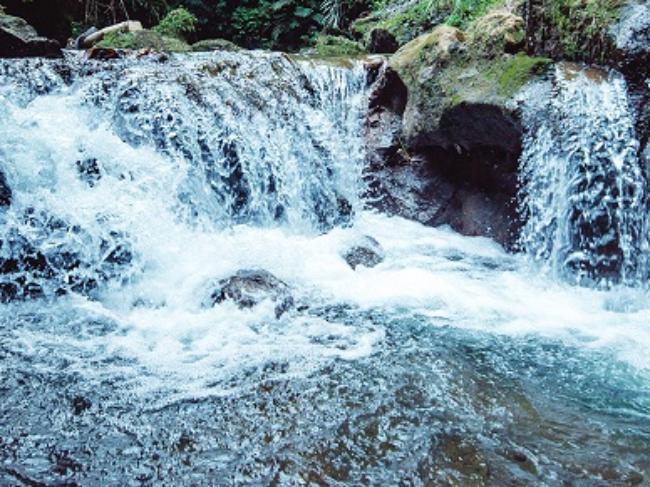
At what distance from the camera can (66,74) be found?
221 inches

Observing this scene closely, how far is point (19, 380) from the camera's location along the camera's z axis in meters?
3.19

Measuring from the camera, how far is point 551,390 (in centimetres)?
308

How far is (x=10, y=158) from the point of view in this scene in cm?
498

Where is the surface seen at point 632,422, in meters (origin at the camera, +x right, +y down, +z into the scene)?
(1.27, 0.74, 2.75)

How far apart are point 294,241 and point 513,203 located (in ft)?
5.83

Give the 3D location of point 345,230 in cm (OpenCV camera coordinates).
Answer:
(19, -13, 587)

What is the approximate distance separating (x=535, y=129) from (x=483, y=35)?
115 centimetres

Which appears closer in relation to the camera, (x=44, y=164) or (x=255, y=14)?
(x=44, y=164)

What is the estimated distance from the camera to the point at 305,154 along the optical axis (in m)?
6.10

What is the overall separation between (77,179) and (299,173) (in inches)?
73.1

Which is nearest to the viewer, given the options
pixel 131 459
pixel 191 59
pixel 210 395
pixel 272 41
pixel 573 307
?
pixel 131 459

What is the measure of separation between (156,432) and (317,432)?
0.65 m

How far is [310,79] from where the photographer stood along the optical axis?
6.40 meters

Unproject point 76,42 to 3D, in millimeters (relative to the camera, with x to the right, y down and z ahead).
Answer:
(-2827, -2302, 7626)

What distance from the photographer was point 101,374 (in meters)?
3.32

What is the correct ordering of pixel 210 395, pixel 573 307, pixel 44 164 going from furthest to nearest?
pixel 44 164 > pixel 573 307 > pixel 210 395

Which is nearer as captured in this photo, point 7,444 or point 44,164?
point 7,444

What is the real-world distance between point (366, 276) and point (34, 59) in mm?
3425

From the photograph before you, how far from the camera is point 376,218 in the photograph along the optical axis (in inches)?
241

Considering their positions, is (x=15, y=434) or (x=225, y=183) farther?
(x=225, y=183)

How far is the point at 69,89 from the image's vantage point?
5.48 m

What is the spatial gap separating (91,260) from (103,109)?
143cm
